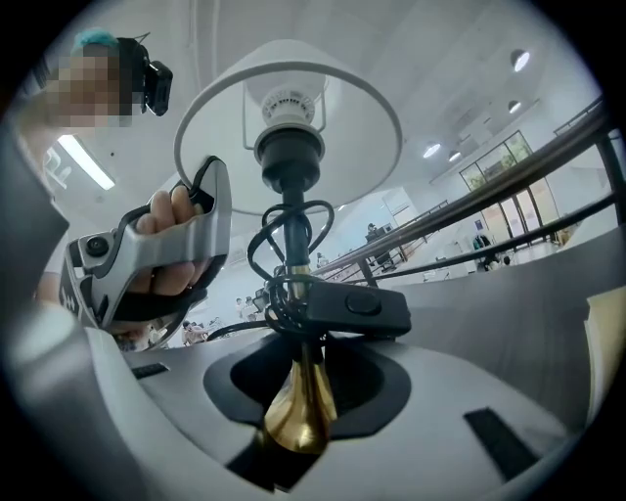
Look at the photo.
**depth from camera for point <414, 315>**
Its depth is about 41.6 centimetres.

